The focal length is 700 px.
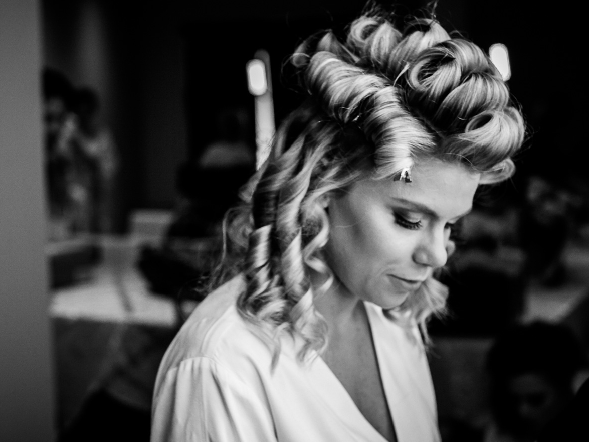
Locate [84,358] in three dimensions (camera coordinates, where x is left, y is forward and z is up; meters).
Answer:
(0.73, 2.42, -0.48)

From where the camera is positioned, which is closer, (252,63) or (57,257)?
(57,257)

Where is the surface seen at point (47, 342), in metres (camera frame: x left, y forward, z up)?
(0.64, 1.80, -0.31)

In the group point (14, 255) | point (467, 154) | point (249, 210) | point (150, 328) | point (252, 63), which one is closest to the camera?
point (467, 154)

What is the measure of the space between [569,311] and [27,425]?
1594 millimetres

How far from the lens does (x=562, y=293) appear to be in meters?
2.38

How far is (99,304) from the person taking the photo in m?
2.49

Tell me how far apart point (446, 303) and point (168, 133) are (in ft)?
14.2

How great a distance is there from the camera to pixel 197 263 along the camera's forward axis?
7.72 ft

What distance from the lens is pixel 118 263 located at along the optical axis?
10.8ft

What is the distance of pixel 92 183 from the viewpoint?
449cm

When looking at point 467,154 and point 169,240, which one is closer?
point 467,154

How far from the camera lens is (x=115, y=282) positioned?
9.31 ft

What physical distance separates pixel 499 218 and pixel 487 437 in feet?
3.14

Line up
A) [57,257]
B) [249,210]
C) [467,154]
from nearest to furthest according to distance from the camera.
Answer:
[467,154] → [249,210] → [57,257]

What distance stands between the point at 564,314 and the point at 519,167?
1.64 ft

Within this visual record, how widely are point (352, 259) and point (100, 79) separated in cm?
509

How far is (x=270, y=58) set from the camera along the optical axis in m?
5.41

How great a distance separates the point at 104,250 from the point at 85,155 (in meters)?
0.84

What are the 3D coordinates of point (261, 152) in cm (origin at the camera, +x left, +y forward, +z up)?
(5, 112, 11)

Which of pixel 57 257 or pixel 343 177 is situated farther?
pixel 57 257

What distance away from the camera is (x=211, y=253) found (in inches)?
50.3

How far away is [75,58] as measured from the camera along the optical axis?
17.8 feet
